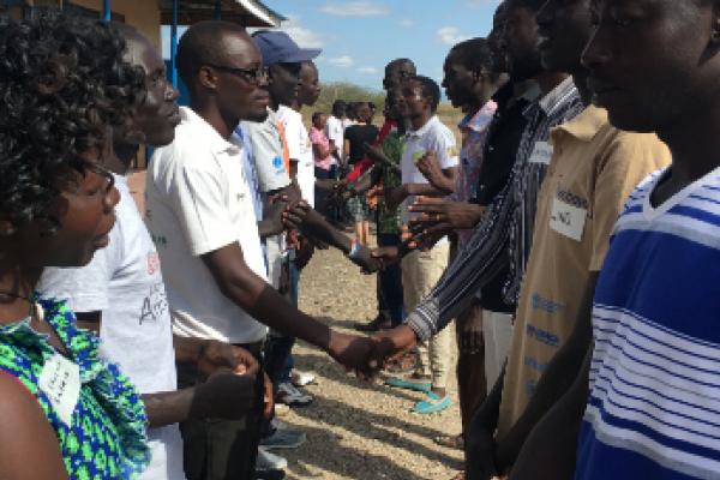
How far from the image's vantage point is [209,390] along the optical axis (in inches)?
78.5

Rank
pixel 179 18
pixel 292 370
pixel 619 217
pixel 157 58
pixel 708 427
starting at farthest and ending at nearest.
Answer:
pixel 179 18 → pixel 292 370 → pixel 157 58 → pixel 619 217 → pixel 708 427

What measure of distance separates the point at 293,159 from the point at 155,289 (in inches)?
140

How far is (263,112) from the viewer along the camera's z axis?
3.35m

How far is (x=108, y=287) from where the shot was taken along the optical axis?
188 cm

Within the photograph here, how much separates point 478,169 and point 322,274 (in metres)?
6.30

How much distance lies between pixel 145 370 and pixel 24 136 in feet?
3.32

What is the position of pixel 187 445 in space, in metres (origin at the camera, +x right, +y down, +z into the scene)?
(-0.63, 0.76, 2.72)

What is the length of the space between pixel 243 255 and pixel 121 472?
1.44 m

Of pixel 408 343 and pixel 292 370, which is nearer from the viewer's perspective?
pixel 408 343

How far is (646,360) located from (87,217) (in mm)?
972

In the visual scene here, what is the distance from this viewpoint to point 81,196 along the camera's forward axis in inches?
50.3

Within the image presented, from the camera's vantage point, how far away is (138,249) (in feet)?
6.35

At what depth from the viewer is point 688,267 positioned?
1.11 m

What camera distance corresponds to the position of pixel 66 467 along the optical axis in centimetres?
122

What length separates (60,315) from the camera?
4.73 ft

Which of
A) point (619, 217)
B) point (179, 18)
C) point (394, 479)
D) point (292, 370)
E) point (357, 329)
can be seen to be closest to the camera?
point (619, 217)

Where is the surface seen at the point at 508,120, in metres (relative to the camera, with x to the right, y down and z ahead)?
(0.66, -0.53, 3.30)

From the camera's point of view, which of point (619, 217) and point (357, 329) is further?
point (357, 329)

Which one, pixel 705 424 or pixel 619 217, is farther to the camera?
pixel 619 217

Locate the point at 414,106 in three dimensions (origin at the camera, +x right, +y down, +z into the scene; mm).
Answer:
(424, -1039, 5762)

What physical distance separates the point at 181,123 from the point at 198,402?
1.28 metres

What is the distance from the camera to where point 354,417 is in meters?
5.17
